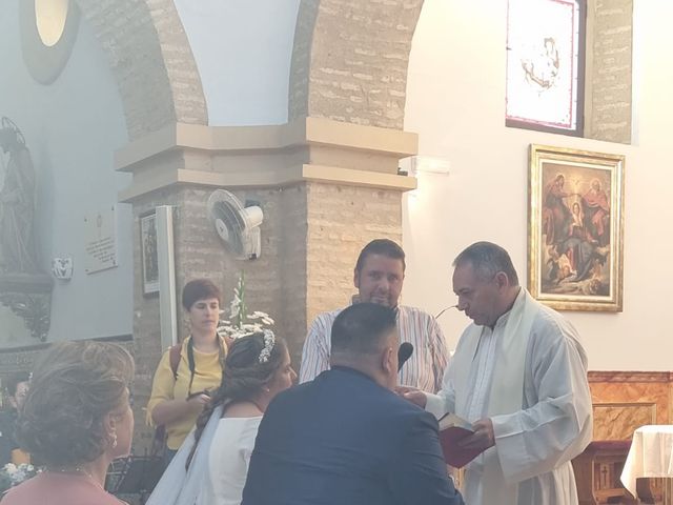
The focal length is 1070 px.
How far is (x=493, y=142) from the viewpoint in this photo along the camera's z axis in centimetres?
962

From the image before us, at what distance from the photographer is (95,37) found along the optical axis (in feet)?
30.9

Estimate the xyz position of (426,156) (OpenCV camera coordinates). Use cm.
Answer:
(77, -82, 913)

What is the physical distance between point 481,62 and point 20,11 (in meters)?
5.47

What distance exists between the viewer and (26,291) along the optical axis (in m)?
11.2

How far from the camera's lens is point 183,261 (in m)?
7.86

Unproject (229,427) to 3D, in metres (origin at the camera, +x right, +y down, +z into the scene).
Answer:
(-0.36, 0.60, 3.65)

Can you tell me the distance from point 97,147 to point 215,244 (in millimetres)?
2767

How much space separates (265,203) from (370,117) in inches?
41.0

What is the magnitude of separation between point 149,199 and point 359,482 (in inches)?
236

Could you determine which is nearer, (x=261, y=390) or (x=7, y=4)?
(x=261, y=390)

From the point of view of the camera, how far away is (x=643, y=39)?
1080cm

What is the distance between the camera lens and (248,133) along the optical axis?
8023 millimetres

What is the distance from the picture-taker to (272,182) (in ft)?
26.0

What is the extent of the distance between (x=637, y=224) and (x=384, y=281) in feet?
21.8

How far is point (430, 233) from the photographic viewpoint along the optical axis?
9.09m

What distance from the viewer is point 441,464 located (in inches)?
108

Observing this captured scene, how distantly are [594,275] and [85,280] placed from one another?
4895 mm

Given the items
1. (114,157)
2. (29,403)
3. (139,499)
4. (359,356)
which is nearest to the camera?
(29,403)

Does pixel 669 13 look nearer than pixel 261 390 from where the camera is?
No

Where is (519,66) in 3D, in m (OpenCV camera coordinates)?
(1.77, -1.79, 10.34)

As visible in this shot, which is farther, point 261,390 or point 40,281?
point 40,281

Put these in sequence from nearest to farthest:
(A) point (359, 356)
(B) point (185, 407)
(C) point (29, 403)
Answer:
(C) point (29, 403) < (A) point (359, 356) < (B) point (185, 407)
